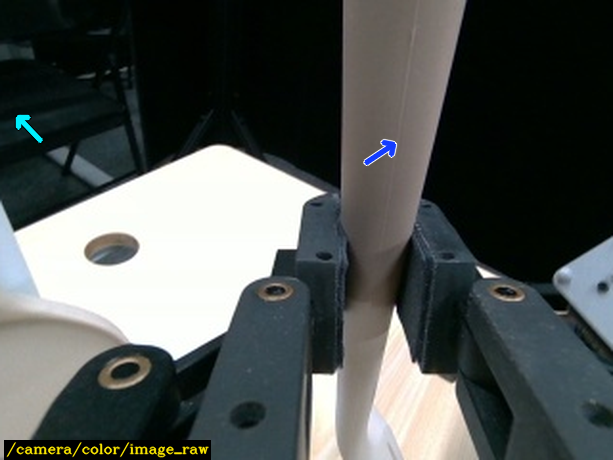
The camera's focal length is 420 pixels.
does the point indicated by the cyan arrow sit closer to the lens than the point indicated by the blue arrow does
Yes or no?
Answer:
No
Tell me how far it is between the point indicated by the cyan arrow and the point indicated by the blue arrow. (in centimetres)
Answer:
116.1 cm
